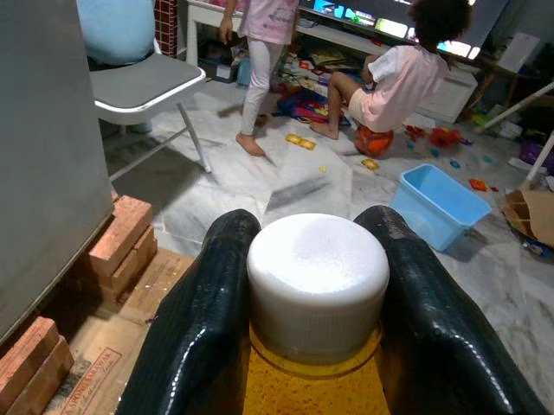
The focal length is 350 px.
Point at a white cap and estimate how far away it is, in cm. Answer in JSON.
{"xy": [318, 268], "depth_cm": 6.5}
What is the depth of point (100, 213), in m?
0.77
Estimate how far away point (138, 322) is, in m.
0.86
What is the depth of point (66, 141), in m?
0.60
